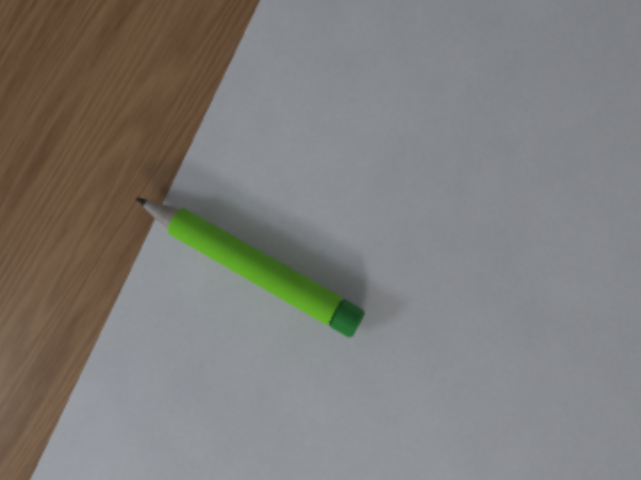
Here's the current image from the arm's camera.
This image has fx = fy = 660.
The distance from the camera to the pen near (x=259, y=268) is 210 mm.
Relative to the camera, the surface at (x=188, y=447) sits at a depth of 229 mm.
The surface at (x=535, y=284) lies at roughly 207 mm from the camera.
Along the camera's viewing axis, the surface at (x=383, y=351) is 216 mm out.
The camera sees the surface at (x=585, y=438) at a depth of 208 mm.
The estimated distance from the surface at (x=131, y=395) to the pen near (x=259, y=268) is 69 mm.
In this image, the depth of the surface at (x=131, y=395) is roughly 231 mm.
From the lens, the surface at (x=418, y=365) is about 214 mm away.
